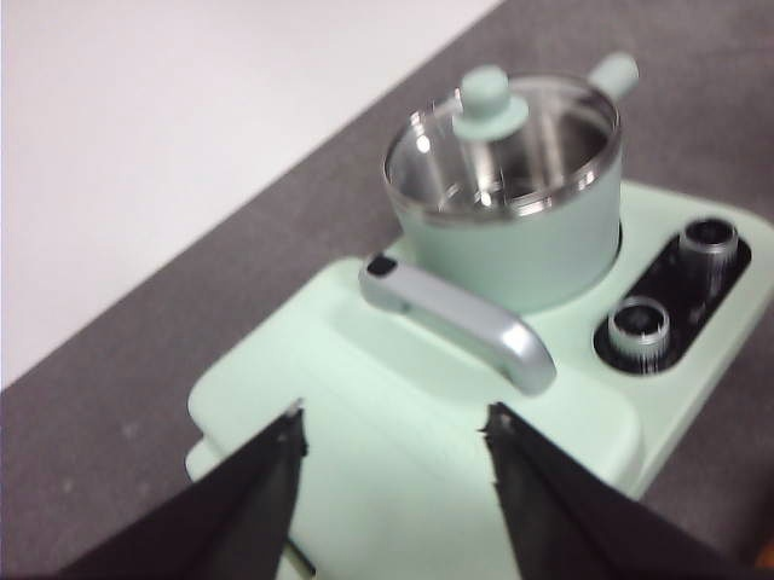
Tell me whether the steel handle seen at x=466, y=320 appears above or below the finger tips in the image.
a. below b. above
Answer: b
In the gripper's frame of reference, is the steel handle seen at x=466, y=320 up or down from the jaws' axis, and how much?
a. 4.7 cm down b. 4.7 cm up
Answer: a
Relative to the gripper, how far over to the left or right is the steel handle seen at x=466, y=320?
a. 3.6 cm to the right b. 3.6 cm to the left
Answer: a
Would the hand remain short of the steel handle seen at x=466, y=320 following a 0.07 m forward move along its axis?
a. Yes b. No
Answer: a
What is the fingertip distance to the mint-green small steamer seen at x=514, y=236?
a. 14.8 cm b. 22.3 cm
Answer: b
